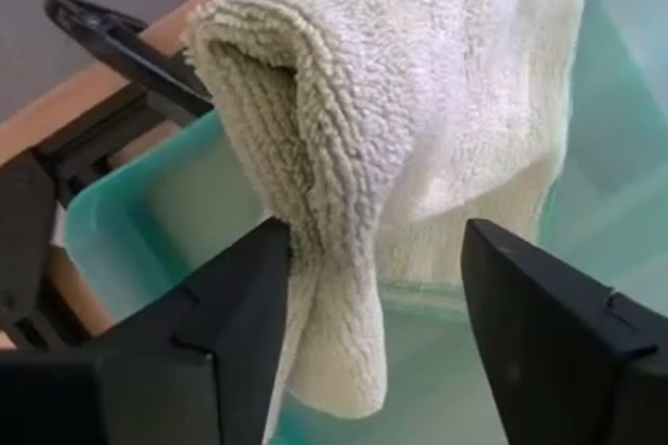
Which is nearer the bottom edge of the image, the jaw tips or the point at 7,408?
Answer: the point at 7,408
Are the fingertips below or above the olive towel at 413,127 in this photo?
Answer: below
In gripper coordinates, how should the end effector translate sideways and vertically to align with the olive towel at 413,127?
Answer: 0.7 centimeters to the right, then 2.0 centimeters up
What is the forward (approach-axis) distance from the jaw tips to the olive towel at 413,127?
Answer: approximately 1.3 centimeters
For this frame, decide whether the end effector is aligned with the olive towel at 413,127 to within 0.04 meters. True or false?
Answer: true
